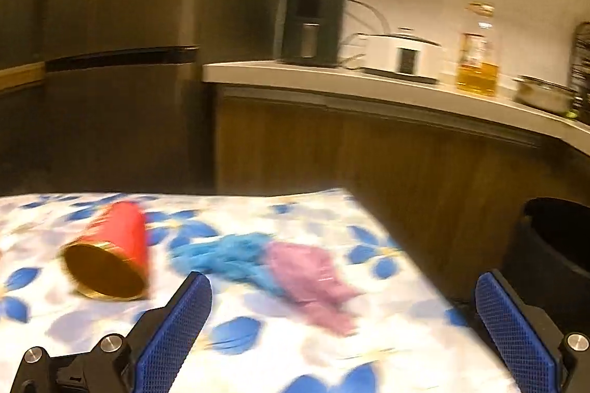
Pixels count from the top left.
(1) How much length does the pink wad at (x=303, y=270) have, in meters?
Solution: Around 0.097 m.
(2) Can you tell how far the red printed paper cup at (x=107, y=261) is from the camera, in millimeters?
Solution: Around 194 mm.
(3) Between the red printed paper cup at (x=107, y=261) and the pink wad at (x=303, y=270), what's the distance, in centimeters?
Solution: Around 16.0 cm.
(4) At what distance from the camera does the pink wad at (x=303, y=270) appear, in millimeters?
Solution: Around 247 mm.
